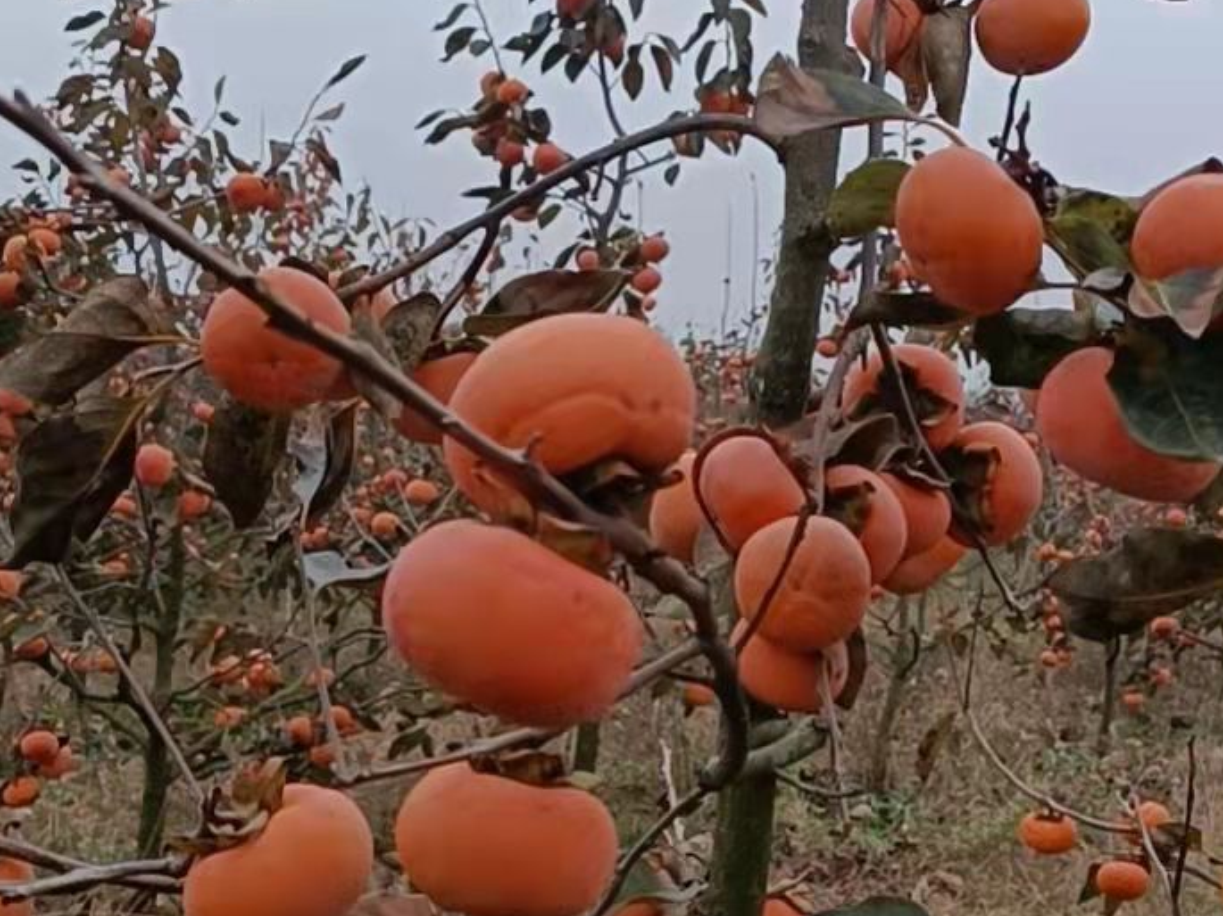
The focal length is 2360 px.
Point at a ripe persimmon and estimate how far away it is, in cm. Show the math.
Position in the image: (507, 625)
Opposite edges: (388, 574), (629, 675)
Size in pixels = √((629 - 388)² + (675 - 574)²) = 261 px
Actual size ≈ 7.1 cm
Distance = focal length × actual size / size in pixels = 2360 × 7.1 / 261 = 64.2 cm
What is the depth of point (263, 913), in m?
0.74
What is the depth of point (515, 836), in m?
0.71
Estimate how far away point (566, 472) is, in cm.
65.5
